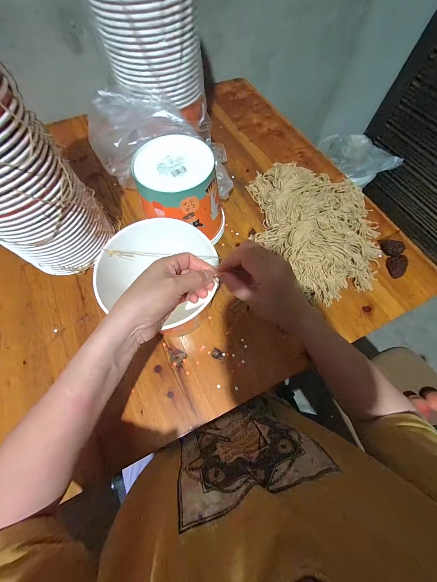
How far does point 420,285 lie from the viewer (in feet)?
1.35

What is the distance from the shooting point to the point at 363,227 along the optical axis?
0.46 m

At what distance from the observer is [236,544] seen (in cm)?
16.4

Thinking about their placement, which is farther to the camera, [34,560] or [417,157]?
[417,157]

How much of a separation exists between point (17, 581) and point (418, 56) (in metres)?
1.76

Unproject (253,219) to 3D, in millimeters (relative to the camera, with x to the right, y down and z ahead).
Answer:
(78, -159, 483)

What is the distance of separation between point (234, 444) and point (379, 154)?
1.28m

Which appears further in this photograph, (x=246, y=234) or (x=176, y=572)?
(x=246, y=234)

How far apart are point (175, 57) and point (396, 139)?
1.30 metres

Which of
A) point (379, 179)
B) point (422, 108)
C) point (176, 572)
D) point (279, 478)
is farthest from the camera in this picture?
point (379, 179)

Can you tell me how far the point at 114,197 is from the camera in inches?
19.92

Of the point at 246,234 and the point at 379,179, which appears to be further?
the point at 379,179

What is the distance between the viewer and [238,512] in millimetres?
187

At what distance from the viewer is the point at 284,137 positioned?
59.8 cm

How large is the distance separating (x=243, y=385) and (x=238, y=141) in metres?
0.60

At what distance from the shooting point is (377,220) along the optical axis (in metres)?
0.47

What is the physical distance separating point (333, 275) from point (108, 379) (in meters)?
0.38

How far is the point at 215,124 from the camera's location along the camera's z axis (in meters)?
0.60

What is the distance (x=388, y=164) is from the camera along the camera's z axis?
930mm

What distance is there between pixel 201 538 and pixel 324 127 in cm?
151.8

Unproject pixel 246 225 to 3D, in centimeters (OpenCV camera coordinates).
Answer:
(6.3, -14.5, 47.7)

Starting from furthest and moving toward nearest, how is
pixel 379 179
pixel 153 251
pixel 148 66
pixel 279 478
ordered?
pixel 379 179 → pixel 148 66 → pixel 153 251 → pixel 279 478

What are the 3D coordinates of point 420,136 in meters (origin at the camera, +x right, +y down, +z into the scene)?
(0.937, -0.716, 1.004)
